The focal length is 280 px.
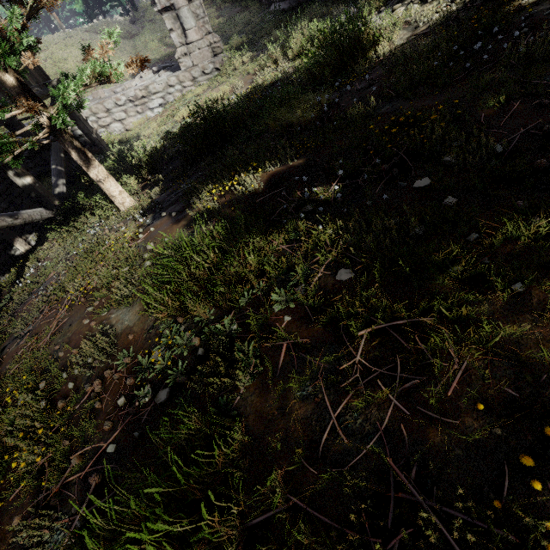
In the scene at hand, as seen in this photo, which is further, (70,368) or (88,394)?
(70,368)

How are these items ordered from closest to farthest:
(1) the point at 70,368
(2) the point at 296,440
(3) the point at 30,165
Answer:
1. (2) the point at 296,440
2. (1) the point at 70,368
3. (3) the point at 30,165

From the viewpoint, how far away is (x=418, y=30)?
5016mm

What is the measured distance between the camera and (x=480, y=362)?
134cm

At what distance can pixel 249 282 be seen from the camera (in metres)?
2.44

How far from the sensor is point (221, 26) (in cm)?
1989

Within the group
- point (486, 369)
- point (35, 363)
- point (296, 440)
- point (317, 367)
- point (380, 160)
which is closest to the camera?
point (486, 369)

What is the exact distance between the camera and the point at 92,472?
2.09 meters

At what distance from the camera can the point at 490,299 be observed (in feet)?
4.95

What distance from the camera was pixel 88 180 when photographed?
424 inches

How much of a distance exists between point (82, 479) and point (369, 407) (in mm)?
2221

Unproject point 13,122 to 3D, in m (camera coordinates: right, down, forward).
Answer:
(-9.75, -5.68, 10.24)

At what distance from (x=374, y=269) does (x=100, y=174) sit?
581cm

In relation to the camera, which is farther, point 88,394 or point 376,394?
point 88,394

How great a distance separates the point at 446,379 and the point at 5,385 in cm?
488

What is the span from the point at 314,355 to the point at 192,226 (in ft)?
7.89

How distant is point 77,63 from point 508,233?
26.1 metres

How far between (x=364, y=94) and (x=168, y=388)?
4.50m

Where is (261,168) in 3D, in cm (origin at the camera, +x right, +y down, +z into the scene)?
(-17, -140, 360)

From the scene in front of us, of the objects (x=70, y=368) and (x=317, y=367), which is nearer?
(x=317, y=367)

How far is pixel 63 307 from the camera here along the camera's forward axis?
3.99 metres

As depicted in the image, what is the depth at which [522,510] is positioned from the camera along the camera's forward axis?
1.02 meters

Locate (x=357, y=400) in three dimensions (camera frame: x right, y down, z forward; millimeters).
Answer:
(448, 675, 1484)
